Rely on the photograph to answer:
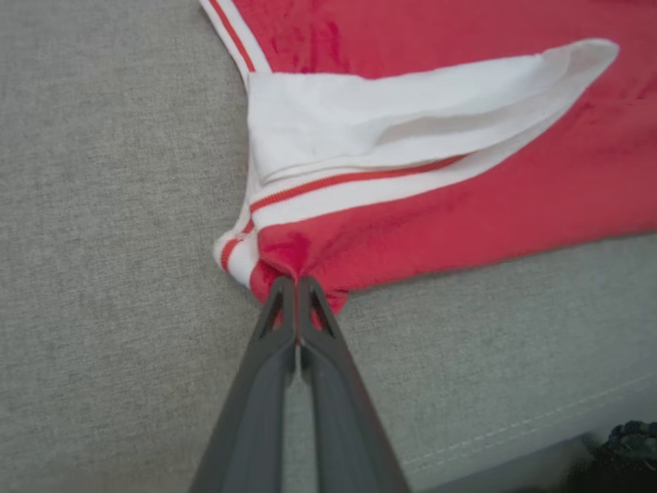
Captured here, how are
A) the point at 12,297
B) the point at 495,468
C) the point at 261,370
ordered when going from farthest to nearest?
the point at 495,468 > the point at 12,297 > the point at 261,370

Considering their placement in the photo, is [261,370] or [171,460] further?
[171,460]

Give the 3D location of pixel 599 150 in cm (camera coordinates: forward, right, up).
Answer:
(17.0, 13.3, 4.7)

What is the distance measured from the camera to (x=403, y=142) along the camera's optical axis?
0.479 ft

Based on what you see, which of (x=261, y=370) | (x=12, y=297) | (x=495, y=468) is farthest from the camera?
(x=495, y=468)

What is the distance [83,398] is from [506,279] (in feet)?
0.577

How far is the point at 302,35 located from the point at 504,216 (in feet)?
0.418

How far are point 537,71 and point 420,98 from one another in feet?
0.217

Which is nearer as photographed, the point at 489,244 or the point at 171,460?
the point at 171,460

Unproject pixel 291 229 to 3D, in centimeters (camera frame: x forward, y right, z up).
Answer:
(12.1, -1.3, 0.6)

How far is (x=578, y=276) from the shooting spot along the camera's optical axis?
162mm

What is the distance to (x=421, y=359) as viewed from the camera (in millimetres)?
142

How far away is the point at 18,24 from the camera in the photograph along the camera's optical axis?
0.147 metres

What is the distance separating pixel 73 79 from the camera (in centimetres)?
13.9

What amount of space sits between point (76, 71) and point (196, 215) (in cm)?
9.2

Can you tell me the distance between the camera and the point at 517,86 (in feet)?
0.530

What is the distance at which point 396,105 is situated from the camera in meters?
0.148

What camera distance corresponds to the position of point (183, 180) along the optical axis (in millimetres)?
133

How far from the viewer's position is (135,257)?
126 mm

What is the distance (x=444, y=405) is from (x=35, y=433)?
0.154m

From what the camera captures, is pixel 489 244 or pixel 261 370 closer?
pixel 261 370

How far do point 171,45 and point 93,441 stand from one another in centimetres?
17.1

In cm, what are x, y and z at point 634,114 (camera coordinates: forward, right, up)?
(17.4, 15.6, 6.7)
